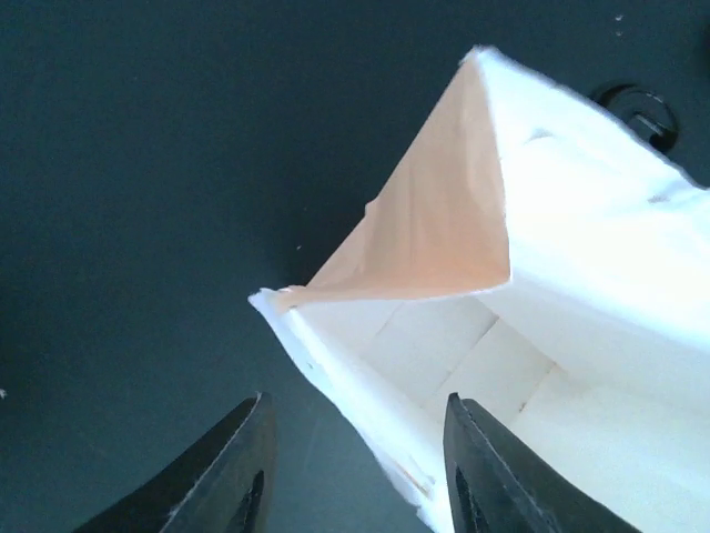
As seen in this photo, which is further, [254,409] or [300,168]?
[300,168]

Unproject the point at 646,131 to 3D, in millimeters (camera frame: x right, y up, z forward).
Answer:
(247, 117, 366)

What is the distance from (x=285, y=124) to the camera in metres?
0.36

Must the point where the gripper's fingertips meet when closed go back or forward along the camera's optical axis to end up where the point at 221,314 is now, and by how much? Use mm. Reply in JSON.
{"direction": "forward", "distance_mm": 256}

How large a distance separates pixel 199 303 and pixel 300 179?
130 millimetres

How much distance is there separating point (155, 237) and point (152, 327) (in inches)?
2.84

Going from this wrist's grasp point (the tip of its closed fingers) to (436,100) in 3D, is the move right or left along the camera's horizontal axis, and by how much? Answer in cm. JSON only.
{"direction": "right", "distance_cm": 6.8}

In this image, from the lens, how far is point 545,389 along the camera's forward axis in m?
0.37

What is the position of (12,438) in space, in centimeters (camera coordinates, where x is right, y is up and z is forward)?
(-27.0, -13.2, 33.7)

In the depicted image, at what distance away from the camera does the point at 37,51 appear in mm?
344

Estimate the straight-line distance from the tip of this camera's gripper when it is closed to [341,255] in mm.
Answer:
268

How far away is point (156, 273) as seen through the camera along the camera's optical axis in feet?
1.14

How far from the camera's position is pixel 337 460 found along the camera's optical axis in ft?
1.17

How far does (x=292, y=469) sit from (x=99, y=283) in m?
0.22

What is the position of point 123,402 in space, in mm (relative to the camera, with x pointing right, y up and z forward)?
(-186, -106, 344)

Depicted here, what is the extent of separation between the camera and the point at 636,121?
366 mm

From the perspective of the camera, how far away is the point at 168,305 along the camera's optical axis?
1.143 ft

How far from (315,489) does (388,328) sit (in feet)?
0.48

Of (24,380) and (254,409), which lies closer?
(254,409)

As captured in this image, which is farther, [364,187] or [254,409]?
[364,187]

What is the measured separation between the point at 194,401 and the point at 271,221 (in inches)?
6.22

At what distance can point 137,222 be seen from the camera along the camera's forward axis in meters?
0.35

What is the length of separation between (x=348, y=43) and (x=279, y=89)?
7.1 centimetres

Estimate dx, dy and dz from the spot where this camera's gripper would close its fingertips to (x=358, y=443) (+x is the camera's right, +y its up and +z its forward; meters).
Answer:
(0.001, -0.111, 0.263)

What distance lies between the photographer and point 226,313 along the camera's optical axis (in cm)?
35.2
